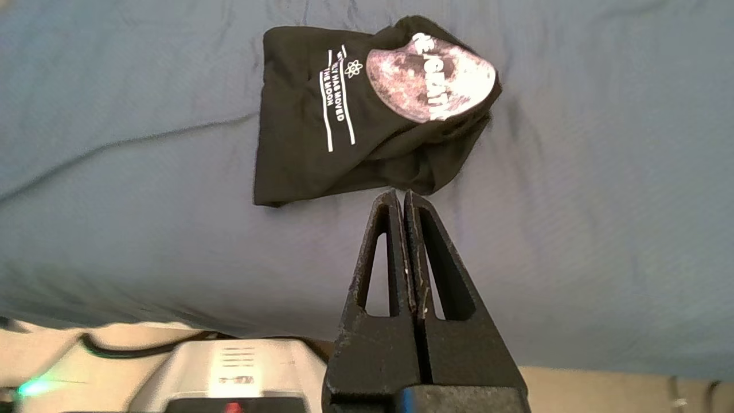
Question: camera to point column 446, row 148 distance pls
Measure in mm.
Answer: 378 mm.

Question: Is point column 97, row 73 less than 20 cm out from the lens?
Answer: No.

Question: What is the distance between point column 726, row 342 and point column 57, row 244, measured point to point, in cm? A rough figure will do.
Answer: 74 cm.

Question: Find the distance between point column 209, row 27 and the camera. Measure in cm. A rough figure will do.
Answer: 54 cm.

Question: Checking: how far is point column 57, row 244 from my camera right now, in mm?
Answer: 444 mm.

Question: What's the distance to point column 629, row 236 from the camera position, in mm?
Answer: 357 mm.

